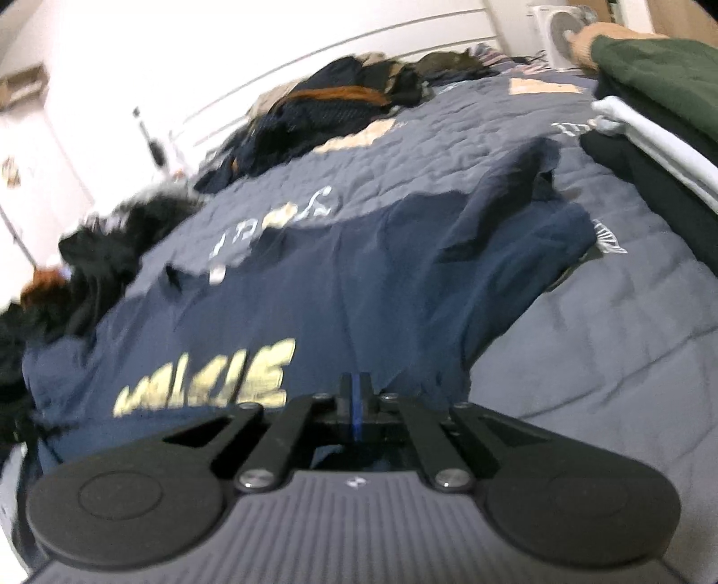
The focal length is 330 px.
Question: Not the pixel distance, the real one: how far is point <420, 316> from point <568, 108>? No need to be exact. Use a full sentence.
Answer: The direct distance between point <420, 316> and point <568, 108> works out to 56 centimeters.

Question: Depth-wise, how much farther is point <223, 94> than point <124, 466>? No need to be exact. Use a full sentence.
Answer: Compared with point <124, 466>, point <223, 94> is farther from the lens by 141 centimeters.

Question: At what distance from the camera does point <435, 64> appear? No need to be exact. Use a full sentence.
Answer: In camera coordinates, point <435, 64> has a depth of 104 centimeters.

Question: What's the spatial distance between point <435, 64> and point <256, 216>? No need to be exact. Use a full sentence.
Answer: distance from point <435, 64> to point <256, 216> is roughly 105 centimeters

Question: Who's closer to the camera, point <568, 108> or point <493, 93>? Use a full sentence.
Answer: The nearer to the camera, of point <568, 108> and point <493, 93>, is point <568, 108>.

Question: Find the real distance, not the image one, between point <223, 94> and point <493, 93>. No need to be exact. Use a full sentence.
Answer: In the real scene, point <223, 94> and point <493, 93> are separated by 144 centimeters, point to point.

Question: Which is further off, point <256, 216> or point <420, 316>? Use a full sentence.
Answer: Measured from the camera, the farther of point <256, 216> and point <420, 316> is point <256, 216>.

